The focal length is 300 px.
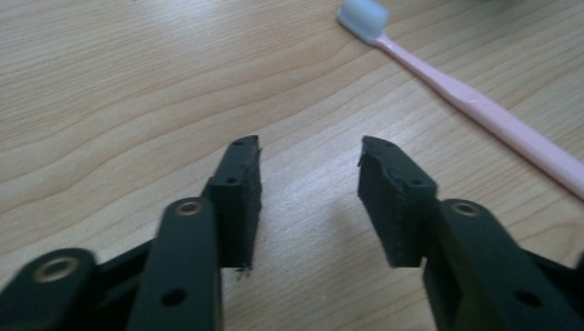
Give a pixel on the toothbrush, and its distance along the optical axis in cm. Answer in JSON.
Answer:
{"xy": [482, 109], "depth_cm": 14.2}

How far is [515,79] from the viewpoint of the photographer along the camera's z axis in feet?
0.520

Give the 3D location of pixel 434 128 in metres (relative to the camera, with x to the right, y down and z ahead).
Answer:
(0.068, -0.017, 0.141)

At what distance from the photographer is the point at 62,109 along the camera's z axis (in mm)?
130

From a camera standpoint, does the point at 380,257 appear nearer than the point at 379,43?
Yes

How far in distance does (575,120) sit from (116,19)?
9.46 inches

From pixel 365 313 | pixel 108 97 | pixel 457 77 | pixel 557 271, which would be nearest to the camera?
pixel 557 271

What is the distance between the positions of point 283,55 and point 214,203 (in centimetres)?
10.3

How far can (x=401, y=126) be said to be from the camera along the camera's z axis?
140mm

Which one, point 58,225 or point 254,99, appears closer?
point 58,225

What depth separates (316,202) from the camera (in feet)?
0.396

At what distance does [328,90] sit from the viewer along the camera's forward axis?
146 millimetres

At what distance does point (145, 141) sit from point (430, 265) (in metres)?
0.115

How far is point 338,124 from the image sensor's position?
138mm

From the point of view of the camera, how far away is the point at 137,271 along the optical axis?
0.222ft

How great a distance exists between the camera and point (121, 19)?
0.511ft

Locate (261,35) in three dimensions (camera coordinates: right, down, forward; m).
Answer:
(-0.016, -0.069, 0.159)

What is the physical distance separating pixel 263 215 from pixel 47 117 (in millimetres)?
103
